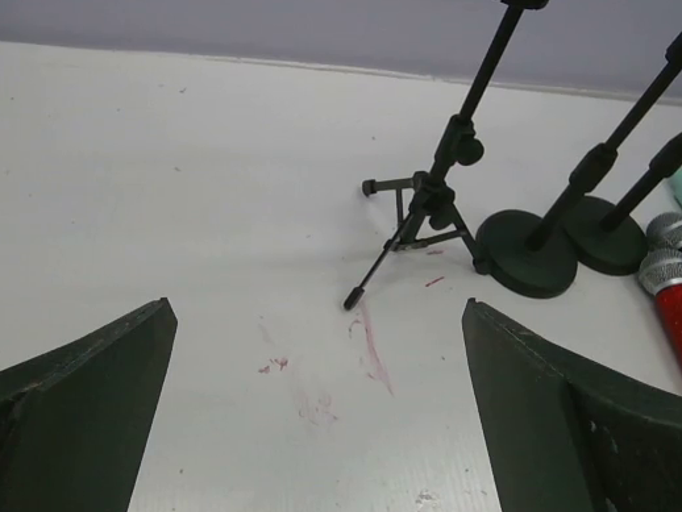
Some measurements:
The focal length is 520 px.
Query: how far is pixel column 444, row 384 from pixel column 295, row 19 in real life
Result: 480 mm
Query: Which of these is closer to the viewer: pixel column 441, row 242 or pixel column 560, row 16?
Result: pixel column 441, row 242
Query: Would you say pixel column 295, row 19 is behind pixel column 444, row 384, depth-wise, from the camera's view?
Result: yes
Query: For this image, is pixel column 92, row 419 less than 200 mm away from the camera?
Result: yes
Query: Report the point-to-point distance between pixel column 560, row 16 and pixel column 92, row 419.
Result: 786 mm
